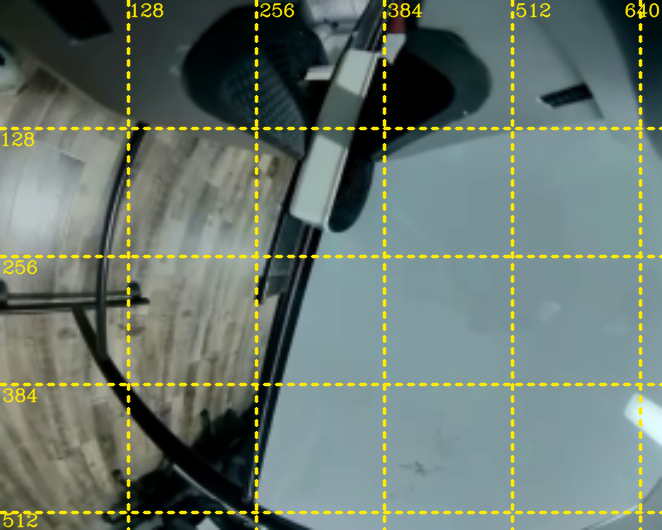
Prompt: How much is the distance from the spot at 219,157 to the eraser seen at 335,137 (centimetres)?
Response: about 98 cm

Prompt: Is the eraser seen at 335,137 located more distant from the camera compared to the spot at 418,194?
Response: no

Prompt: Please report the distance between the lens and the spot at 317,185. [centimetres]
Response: about 9 cm

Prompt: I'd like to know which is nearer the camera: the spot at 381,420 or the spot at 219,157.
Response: the spot at 381,420

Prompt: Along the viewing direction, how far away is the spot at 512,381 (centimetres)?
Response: about 11 cm

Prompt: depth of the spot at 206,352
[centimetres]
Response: about 106 cm

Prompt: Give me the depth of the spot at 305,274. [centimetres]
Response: about 15 cm

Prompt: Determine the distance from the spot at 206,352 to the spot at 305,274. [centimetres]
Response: about 127 cm

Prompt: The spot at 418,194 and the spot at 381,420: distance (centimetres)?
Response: about 17 cm

